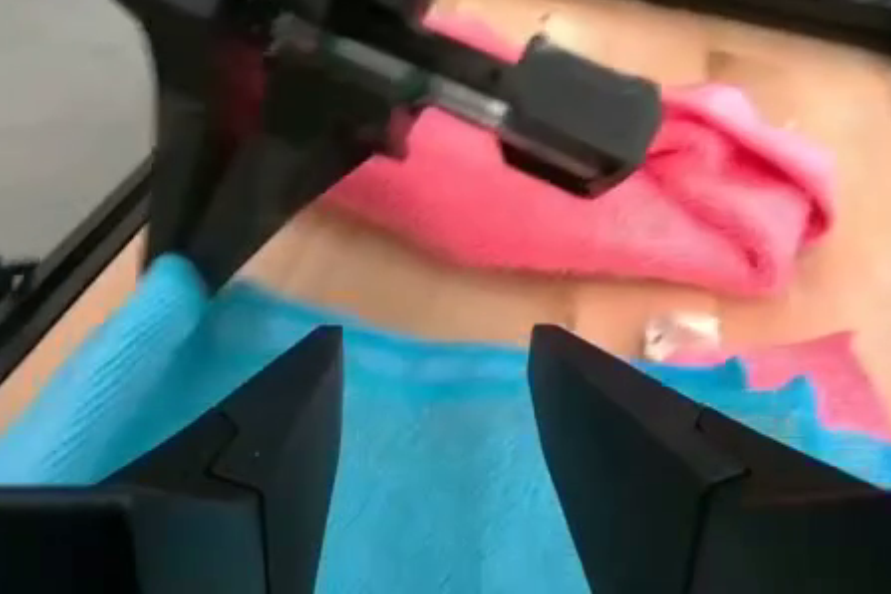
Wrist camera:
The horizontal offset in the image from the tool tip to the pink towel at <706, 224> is 10.1 centimeters to the right.
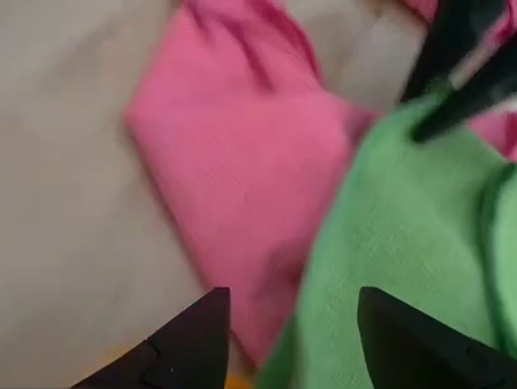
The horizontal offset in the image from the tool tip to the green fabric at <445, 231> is 6.5 centimeters to the right.
